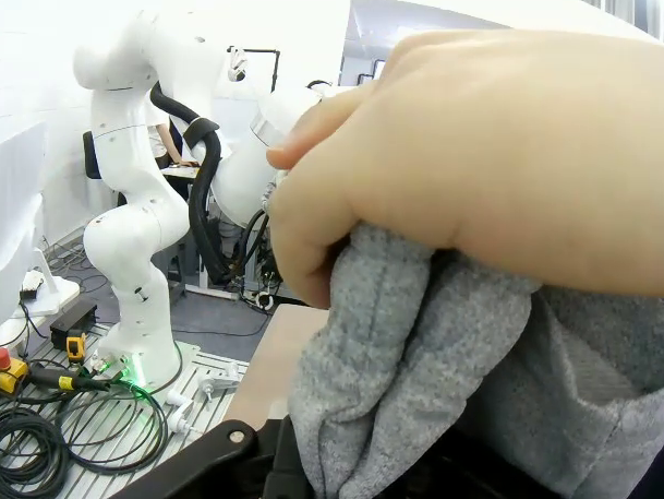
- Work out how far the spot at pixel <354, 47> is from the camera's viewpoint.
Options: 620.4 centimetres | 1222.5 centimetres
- 620.4 centimetres
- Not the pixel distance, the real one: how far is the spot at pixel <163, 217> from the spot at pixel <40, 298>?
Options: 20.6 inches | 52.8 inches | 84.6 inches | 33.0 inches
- 20.6 inches
